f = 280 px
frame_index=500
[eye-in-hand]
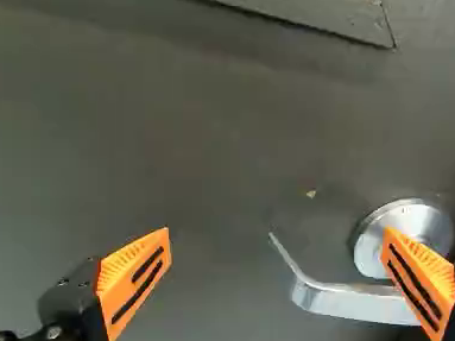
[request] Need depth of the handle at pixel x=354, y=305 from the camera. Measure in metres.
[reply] 0.172
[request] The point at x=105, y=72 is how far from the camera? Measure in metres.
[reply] 0.185
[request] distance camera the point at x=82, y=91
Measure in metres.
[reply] 0.192
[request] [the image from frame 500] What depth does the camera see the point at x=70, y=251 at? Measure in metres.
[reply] 0.251
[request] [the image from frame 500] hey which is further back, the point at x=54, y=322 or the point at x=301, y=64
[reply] point at x=301, y=64
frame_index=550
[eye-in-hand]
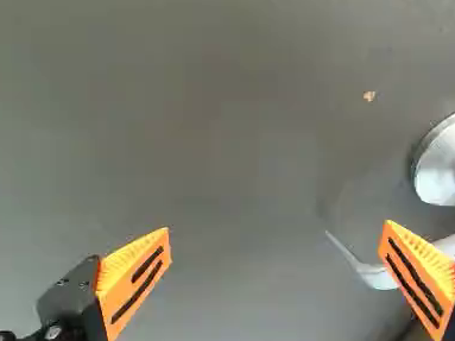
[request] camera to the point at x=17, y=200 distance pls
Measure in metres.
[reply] 0.242
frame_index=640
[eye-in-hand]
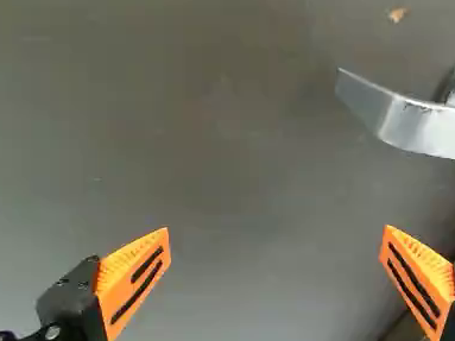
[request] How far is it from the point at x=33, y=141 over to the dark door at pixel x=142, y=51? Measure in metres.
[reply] 0.107
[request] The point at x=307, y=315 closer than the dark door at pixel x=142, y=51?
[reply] nope
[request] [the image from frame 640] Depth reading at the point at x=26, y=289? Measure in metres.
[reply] 0.334
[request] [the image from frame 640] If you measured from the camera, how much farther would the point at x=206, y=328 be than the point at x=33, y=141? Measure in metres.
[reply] 0.140
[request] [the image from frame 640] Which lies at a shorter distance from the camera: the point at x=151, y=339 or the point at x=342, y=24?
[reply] point at x=342, y=24
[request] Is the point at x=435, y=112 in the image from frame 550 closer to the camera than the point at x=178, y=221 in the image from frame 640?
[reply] yep
